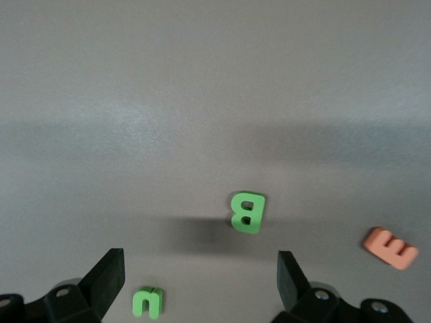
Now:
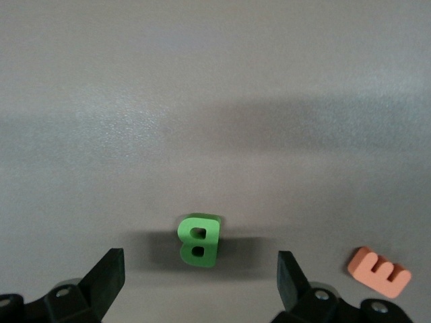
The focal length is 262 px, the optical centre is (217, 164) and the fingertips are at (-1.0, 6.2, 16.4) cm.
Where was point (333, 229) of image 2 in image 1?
[354, 212]
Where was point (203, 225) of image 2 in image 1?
[252, 199]
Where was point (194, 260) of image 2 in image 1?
[243, 227]
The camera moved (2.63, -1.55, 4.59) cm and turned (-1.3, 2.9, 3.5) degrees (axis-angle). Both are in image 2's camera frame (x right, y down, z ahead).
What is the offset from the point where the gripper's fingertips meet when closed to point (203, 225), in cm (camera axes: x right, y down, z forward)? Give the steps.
Same point in image 1: (252, 199)
Lens distortion: small
With the camera's turn undone = (252, 199) rotated by (1.3, -2.9, -3.5) degrees = (240, 191)
Disparity in x = 240 - 203 = 37 px
Pixels from centre = 240 - 217 = 23 px
Depth = (focal length · move right - pixels from centre · move ahead) / disparity = (262 · 2.63 - 23 · 4.59) / 37 = (689.06 - 105.57) / 37 = 583.49 / 37 = 15.8 cm
Right of the camera = (x - centre x) · depth / focal length = (203 - 217) · 15.8 / 262 = -0.8 cm
Down from the camera = (y - centre y) · depth / focal length = (225 - 164) · 15.8 / 262 = 3.7 cm
From the fingertips = (right, down, depth) - fingertips = (-0.8, 3.7, 15.8) - (-1.0, 6.2, 16.4) = (0.2, -2.5, -0.6) cm
Between the fingers? no
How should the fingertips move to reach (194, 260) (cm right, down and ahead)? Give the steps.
Same point in image 1: (243, 227)
Lens distortion: small
With the camera's turn undone = (243, 227) rotated by (1.3, -2.9, -3.5) degrees = (233, 219)
Disparity in y = 219 - 260 = -41 px
Pixels from centre = 219 - 164 = 55 px
Depth = (focal length · move down - pixels from centre · move ahead) / disparity = (262 · (-1.55) - 55 · 4.59) / (-41) = (-406.1 - 252.45) / (-41) = -658.55 / (-41) = 16.1 cm
Right of the camera = (x - centre x) · depth / focal length = (194 - 217) · 16.1 / 262 = -1.4 cm
Down from the camera = (y - centre y) · depth / focal length = (260 - 164) · 16.1 / 262 = 5.9 cm
From the fingertips = (right, down, depth) - fingertips = (-1.4, 5.9, 16.1) - (-1.0, 6.2, 16.4) = (-0.4, -0.3, -0.3) cm
Between the fingers? yes
